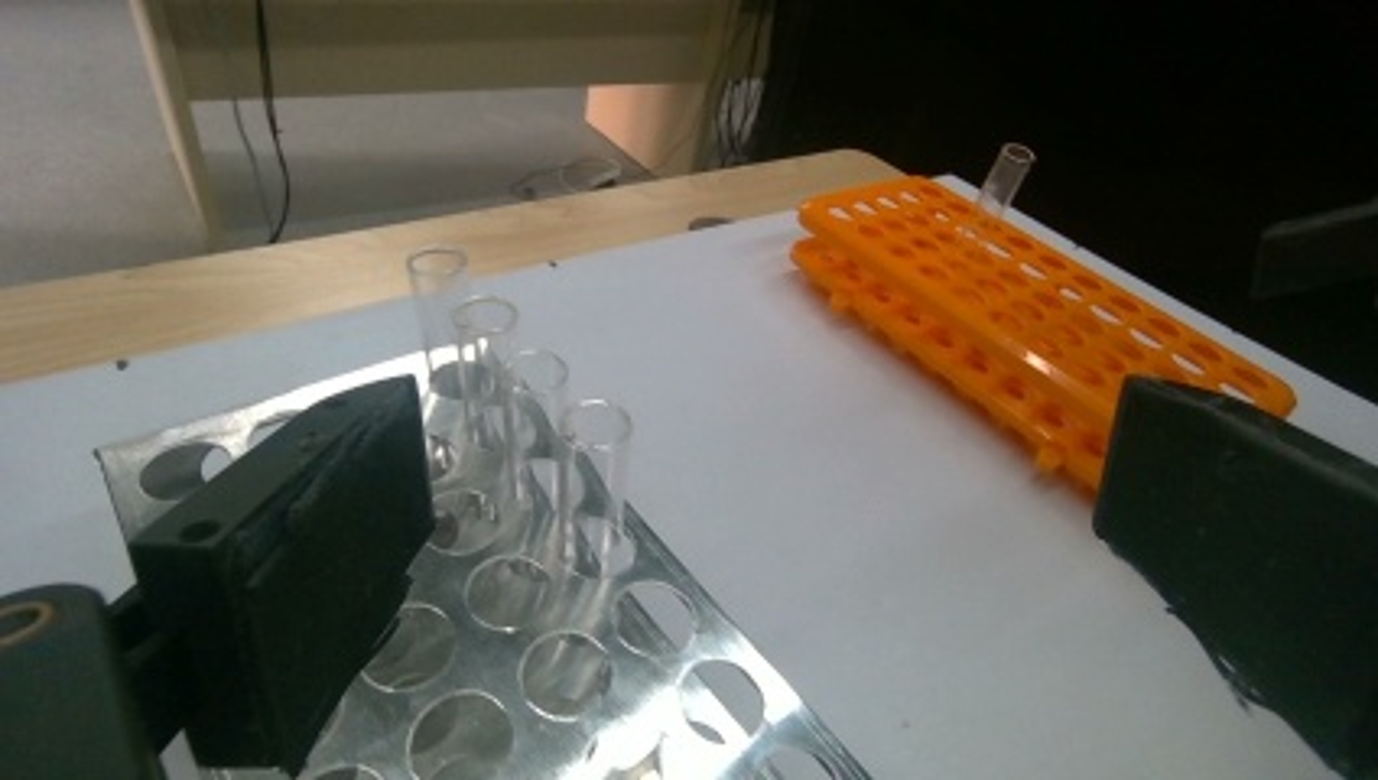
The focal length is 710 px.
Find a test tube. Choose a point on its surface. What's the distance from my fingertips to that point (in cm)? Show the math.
Where the fingertips would meet: pixel (751, 402), depth ≈ 11.2 cm
Test tube: pixel (437, 264), depth ≈ 18.2 cm
Forward = object depth - fingertip depth = 18.2 - 11.2 = 7.0 cm
Right of the fingertips ≈ -7.5 cm
Down from the fingertips ≈ -3.4 cm
Straight-line distance = √(forward² + right² + down²) = √(7.0² + (-7.5)² + (-3.4)²) = 10.8 cm
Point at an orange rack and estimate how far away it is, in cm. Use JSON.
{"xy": [983, 303], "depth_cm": 35.3}
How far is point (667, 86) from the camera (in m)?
1.87
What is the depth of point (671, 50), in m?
1.68
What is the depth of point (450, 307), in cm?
18.3
